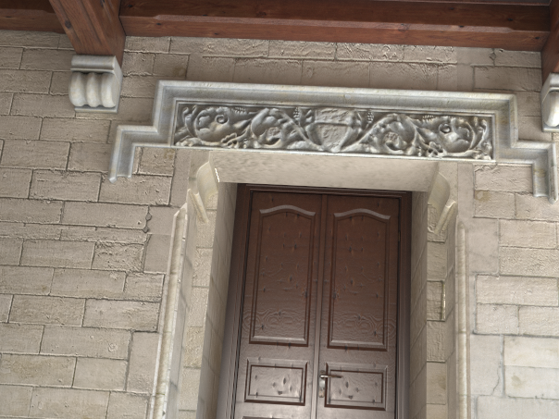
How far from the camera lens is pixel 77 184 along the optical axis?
3.93 m

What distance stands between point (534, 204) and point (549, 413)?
0.95 metres

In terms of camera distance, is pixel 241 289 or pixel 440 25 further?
pixel 241 289

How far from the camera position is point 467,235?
12.3 feet

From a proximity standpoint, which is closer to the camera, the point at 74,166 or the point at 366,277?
the point at 74,166

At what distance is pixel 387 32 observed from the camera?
13.2ft

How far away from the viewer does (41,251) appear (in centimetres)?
382

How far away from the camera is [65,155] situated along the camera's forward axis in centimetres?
399

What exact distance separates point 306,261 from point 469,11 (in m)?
1.80

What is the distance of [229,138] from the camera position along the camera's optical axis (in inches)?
156

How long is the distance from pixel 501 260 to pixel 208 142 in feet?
4.84

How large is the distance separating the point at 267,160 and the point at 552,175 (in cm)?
135

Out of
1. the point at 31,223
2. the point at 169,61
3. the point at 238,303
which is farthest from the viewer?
the point at 238,303

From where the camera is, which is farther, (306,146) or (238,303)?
(238,303)

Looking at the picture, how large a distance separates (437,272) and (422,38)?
1.17m

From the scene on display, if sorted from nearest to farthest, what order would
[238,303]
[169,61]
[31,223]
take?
[31,223], [169,61], [238,303]

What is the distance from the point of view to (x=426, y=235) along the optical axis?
423 centimetres

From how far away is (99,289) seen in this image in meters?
3.74

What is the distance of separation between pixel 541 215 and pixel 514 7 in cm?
102

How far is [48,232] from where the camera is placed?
152 inches

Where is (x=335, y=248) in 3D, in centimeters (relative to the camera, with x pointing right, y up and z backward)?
(34, -24, -502)

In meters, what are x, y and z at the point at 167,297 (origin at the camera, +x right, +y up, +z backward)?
(-0.51, -0.40, -3.73)

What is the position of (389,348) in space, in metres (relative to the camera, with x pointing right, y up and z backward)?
(0.64, -0.81, -4.78)
